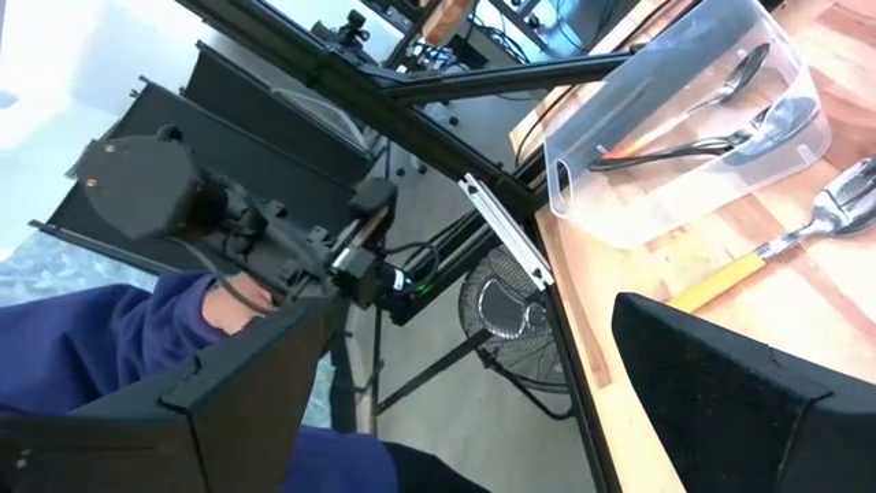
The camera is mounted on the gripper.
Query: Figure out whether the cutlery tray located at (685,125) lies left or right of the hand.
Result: Right.
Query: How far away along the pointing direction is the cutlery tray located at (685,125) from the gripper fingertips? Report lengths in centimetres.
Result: Approx. 33cm.
